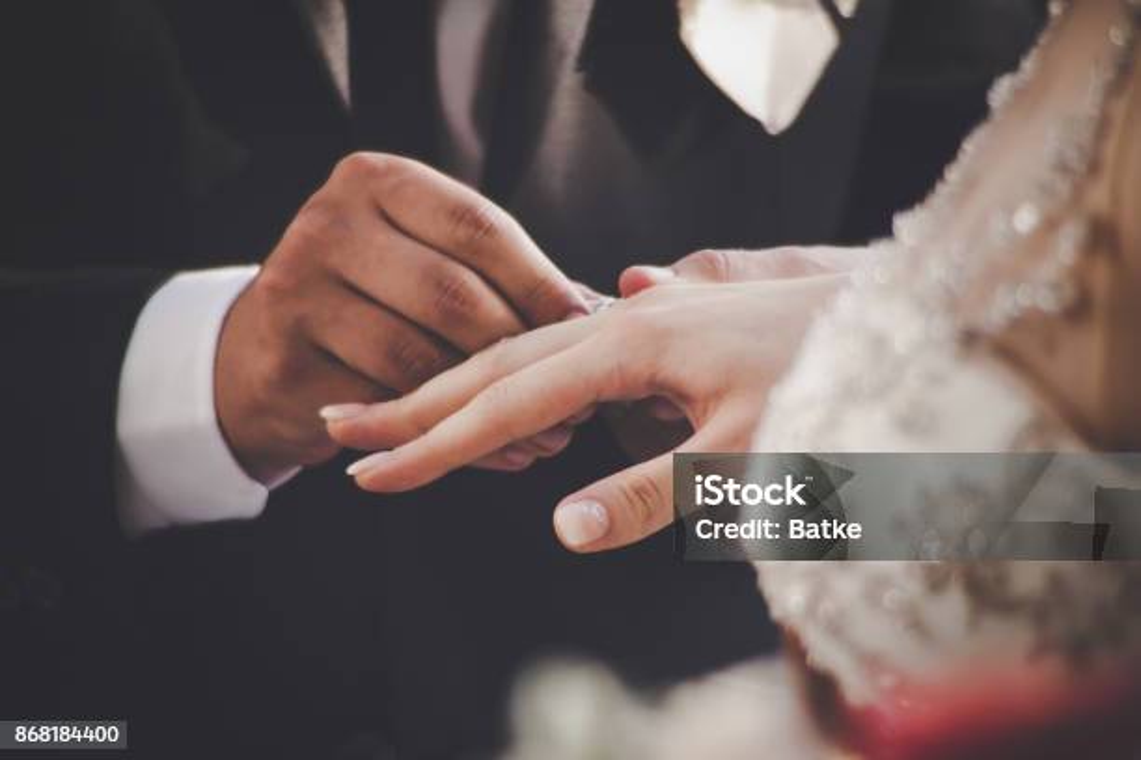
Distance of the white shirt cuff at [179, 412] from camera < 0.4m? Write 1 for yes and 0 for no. 0
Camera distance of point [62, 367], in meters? About 0.571m
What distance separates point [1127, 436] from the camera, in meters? About 0.482m
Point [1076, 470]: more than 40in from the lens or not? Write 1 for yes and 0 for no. 0
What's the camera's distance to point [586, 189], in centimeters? About 55.4cm
